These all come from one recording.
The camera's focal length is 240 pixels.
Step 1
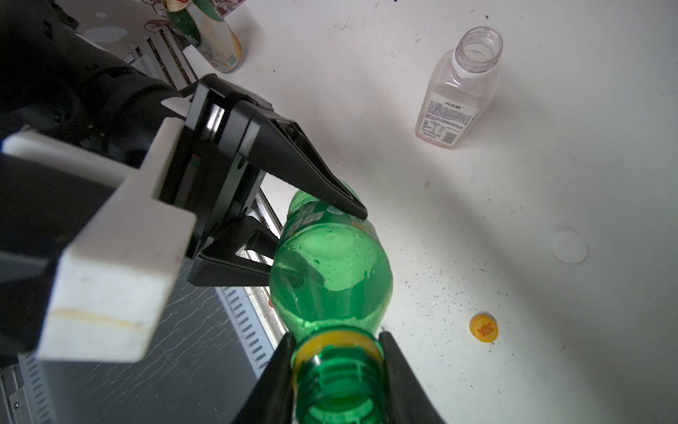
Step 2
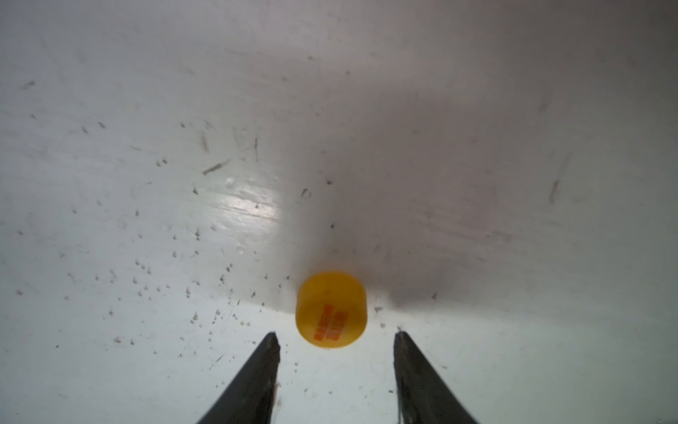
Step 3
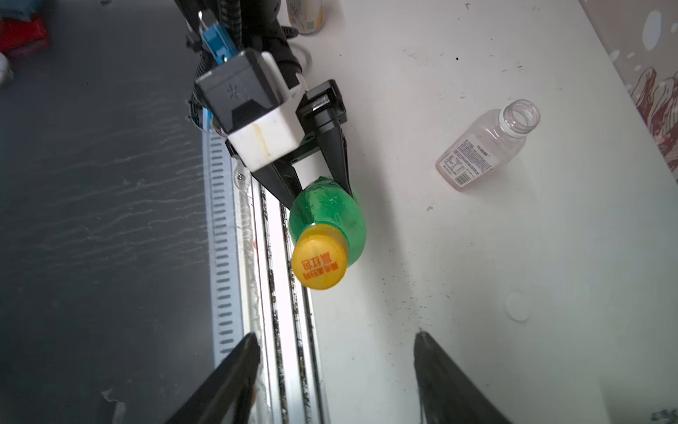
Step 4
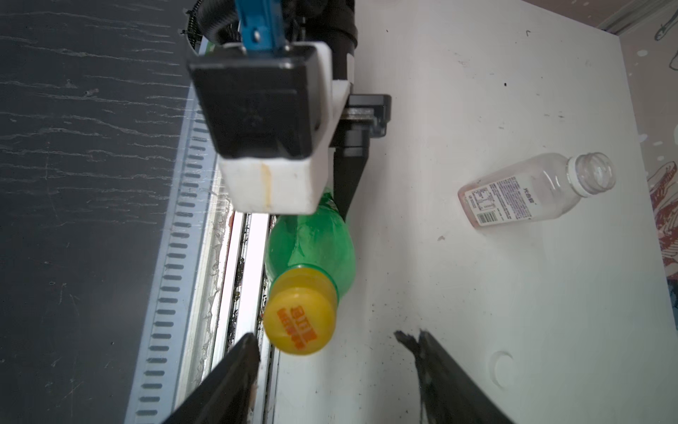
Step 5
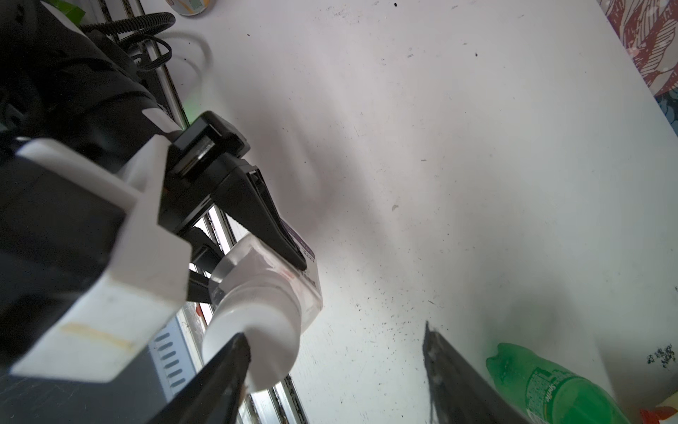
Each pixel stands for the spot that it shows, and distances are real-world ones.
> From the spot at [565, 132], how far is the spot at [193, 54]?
approx. 58.0 cm
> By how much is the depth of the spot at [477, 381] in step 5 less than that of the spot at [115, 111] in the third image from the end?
32.8 cm
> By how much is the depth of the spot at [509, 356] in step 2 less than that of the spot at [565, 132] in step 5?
25.7 cm
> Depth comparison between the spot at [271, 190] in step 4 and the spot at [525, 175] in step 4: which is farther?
the spot at [525, 175] in step 4
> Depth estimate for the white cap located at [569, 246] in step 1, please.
approx. 30.8 cm
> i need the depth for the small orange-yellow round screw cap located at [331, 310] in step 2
approx. 9.2 cm
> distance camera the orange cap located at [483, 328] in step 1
approx. 30.2 cm
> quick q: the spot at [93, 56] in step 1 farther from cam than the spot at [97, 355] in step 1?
yes
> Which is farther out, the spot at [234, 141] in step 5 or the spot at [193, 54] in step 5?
the spot at [193, 54] in step 5
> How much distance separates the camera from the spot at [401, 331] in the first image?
approx. 32.7 cm
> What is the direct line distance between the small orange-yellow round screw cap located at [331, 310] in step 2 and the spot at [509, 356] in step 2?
approx. 10.0 cm
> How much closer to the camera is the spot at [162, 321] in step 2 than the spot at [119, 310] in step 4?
13.3 cm
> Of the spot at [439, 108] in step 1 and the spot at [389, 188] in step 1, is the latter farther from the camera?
yes
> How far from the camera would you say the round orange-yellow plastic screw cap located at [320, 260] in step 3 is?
approx. 12.0 cm
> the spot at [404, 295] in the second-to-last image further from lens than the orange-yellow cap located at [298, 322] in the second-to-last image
yes
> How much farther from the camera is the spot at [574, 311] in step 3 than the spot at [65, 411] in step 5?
10.0 cm
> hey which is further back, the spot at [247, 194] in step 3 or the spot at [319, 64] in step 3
the spot at [319, 64] in step 3
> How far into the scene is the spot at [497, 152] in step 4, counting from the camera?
approx. 40.0 cm
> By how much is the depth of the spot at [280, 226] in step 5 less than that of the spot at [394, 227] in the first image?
18.9 cm
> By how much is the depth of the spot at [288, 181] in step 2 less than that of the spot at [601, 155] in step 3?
36.5 cm
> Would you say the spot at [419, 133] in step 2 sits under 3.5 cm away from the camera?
no
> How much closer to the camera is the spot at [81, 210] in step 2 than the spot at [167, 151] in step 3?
30.0 cm
